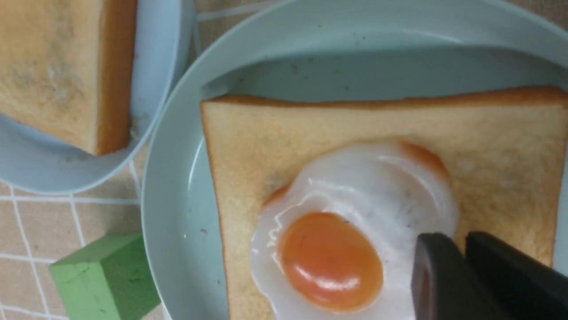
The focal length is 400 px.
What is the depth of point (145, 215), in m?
0.175
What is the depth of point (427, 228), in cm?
12.2
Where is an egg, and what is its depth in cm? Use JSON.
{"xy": [337, 249], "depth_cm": 13.1}
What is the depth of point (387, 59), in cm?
13.7
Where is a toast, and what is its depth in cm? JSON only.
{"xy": [275, 133], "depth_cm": 14.2}
